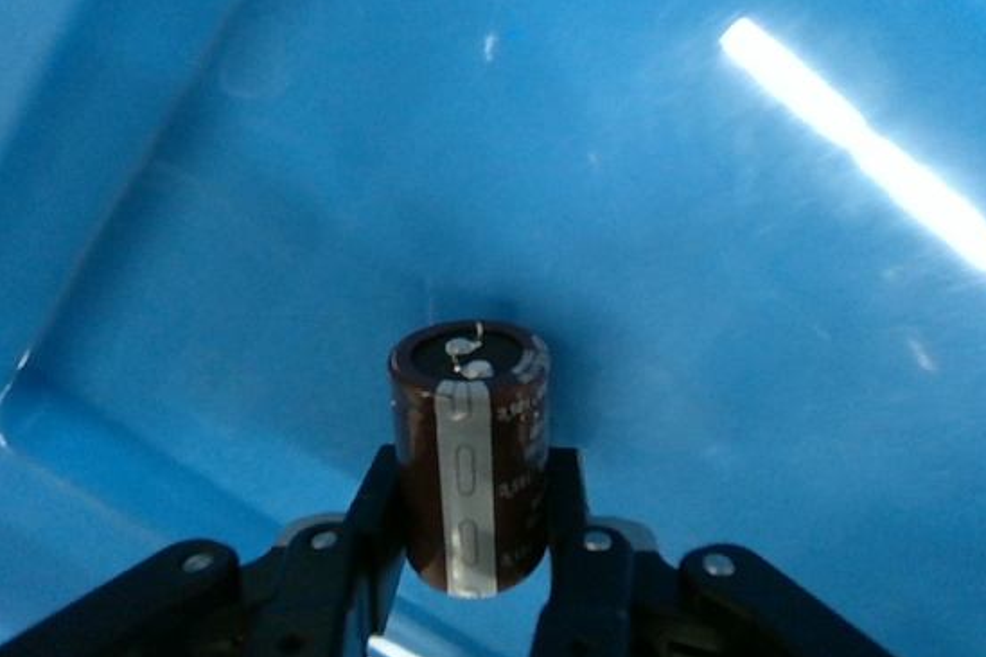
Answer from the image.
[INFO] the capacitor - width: 2.6 centimetres
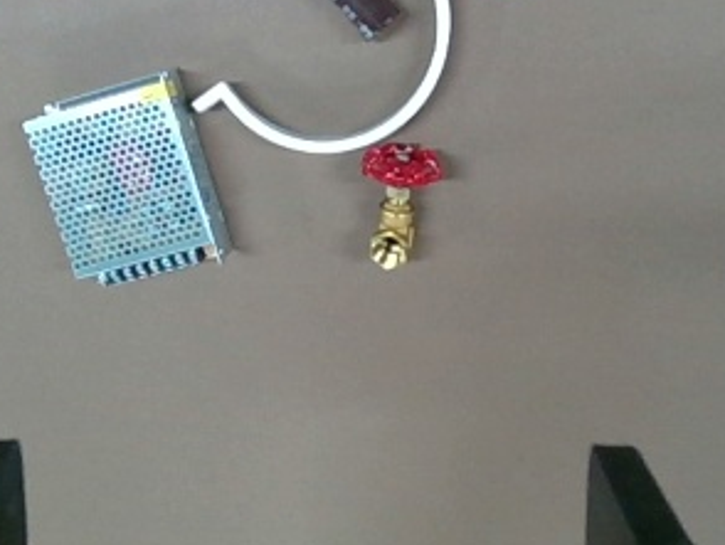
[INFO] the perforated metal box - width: 10.4 centimetres
